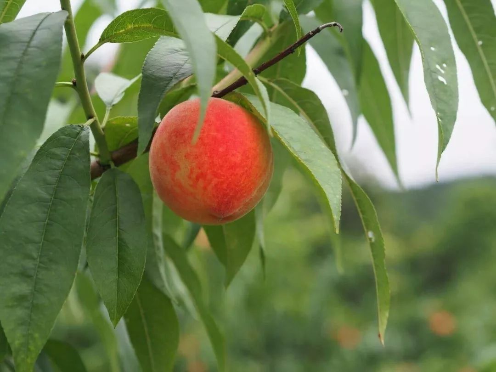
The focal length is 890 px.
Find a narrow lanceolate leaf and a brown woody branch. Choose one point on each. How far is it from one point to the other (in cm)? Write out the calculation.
Narrow lanceolate leaf: pixel (361, 198), depth ~ 50.1 cm
Brown woody branch: pixel (241, 81), depth ~ 46.6 cm
Gap across the image ~ 9.1 cm
Depth gap = 50.1 - 46.6 = 3.5 cm
Total distance = sqrt(gap across the image**2 + depth gap**2) = sqrt(9.1**2 + 3.5**2) = 9.7 cm
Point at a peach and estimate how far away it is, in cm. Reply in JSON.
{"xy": [211, 161], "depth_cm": 44.2}
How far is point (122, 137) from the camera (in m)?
0.50
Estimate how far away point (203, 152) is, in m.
0.44
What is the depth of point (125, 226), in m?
0.46
